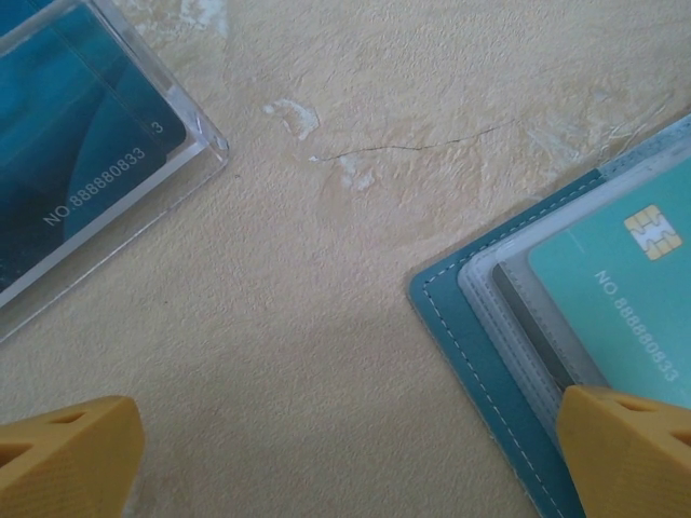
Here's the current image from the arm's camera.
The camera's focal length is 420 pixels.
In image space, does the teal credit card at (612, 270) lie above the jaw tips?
Yes.
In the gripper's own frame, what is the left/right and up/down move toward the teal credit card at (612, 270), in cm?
6.1 centimetres right, 2.8 centimetres up.
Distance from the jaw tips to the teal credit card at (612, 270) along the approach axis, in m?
0.015 metres.
